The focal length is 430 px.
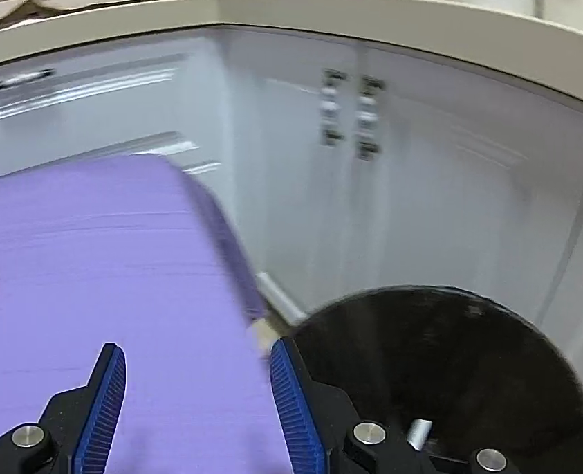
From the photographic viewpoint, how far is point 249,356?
0.708 ft

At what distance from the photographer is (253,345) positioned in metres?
0.224

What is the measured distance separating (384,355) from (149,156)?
12.77 inches

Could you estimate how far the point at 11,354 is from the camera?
0.193m

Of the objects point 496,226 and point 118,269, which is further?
point 496,226

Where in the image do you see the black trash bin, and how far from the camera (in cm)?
(468,359), 38.0 cm

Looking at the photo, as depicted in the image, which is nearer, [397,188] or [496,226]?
[496,226]

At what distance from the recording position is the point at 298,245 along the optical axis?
0.856m

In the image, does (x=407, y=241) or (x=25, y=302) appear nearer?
(x=25, y=302)

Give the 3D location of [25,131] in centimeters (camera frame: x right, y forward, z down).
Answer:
(-49.0, 66.8, -20.8)

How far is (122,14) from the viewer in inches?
26.47

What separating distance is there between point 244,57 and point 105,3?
0.299 m

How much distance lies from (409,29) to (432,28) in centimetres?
3.4

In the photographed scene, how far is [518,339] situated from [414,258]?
0.267m

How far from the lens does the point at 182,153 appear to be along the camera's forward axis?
905 millimetres

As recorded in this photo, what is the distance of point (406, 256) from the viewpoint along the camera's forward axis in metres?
0.610

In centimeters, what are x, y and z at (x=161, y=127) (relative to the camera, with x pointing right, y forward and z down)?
(-26.7, 84.7, -23.4)

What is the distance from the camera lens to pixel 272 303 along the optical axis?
3.323ft
